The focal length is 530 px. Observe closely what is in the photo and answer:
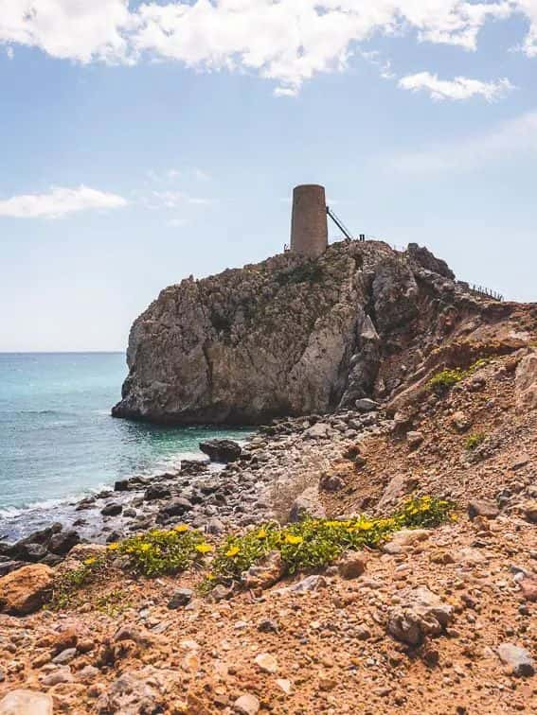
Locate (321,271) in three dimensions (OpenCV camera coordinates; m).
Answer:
(5.53, -8.93, 55.19)

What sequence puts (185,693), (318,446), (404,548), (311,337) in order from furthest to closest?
(311,337) > (318,446) > (404,548) > (185,693)

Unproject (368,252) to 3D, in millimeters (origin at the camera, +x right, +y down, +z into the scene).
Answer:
(10977, -11547, 57906)

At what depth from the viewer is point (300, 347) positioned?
49.4 meters

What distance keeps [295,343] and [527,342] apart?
29955mm

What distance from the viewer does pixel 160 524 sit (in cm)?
1992

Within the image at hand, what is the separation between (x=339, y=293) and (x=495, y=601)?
1846 inches

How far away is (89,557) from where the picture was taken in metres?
8.98

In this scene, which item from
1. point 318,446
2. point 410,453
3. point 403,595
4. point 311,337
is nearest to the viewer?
point 403,595

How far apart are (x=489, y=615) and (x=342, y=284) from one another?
4829 centimetres

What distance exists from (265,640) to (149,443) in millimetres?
35837

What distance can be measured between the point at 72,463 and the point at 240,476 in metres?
13.7

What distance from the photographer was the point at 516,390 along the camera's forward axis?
1322 cm

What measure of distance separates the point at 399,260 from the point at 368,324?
26.5 feet

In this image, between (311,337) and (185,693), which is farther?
(311,337)

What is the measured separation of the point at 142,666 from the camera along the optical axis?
4895 mm

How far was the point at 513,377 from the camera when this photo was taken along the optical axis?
45.8ft

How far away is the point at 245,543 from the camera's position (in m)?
8.26

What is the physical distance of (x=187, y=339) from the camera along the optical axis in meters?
51.5

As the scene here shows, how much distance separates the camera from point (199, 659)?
4.96 metres

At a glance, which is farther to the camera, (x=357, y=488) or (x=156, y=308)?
(x=156, y=308)

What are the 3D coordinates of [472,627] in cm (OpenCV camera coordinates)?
(198, 263, 514)

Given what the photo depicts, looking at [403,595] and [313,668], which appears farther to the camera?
[403,595]
